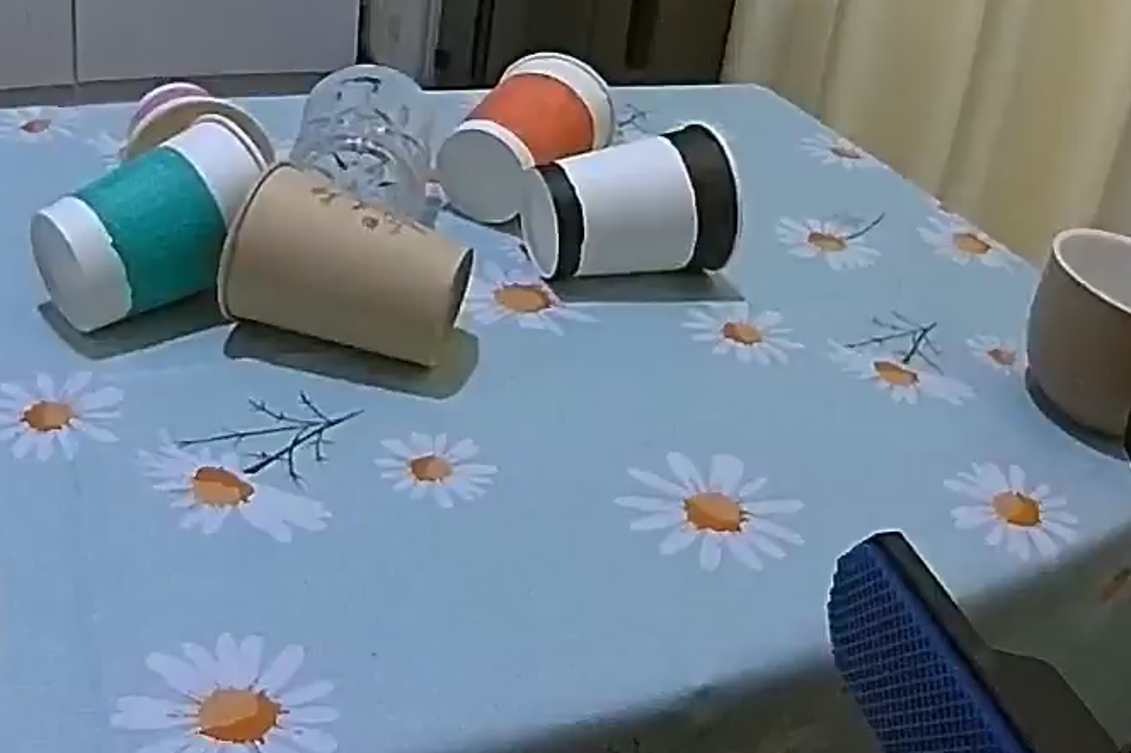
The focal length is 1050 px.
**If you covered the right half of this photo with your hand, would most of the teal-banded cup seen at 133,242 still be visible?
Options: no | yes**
yes

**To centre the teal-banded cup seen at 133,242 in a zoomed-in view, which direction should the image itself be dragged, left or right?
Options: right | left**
right

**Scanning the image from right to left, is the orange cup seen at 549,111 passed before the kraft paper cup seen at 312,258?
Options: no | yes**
yes

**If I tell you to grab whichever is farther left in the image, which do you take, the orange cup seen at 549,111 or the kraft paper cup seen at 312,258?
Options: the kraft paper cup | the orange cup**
the kraft paper cup

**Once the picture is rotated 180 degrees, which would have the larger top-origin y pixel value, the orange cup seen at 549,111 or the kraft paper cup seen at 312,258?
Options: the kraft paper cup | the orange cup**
the orange cup

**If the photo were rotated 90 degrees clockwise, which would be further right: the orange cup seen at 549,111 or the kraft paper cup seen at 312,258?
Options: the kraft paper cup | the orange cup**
the orange cup

